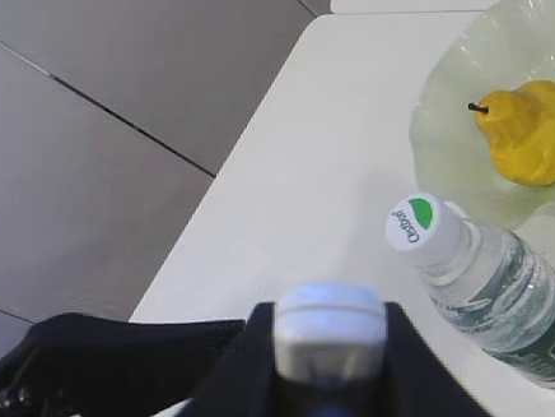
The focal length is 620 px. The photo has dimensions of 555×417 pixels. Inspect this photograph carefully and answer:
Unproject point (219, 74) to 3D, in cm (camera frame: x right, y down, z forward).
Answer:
(-11.7, -27.2, 127.6)

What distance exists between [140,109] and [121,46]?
0.118m

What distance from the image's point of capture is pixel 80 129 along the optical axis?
3.770 feet

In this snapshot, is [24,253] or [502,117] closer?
[502,117]

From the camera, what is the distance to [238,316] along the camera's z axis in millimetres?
654

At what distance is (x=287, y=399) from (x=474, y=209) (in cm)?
37.2

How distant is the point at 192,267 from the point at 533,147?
0.464 metres

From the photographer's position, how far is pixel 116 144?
1.192 meters

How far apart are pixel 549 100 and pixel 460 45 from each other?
0.405ft

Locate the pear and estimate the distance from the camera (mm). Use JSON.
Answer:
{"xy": [537, 131], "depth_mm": 408}

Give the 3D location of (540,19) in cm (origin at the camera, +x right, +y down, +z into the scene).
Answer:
(20.9, -15.0, 48.0)

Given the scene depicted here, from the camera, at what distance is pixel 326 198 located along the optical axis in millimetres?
638

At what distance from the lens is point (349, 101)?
686 millimetres

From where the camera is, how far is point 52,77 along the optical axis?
1.103 metres

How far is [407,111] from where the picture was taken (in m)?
0.605

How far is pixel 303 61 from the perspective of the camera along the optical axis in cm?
80.4

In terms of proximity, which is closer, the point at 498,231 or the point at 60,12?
the point at 498,231

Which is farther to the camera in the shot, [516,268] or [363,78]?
[363,78]
